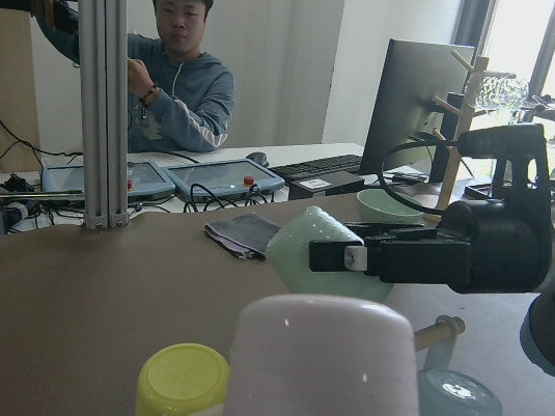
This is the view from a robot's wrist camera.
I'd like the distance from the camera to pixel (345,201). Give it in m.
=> about 1.070m
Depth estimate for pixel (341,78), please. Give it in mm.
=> about 2570mm
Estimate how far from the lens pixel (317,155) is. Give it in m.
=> about 1.784m
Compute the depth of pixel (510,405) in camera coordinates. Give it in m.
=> about 0.532m
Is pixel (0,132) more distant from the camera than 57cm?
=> yes
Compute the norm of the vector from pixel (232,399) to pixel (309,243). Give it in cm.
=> about 23.1cm
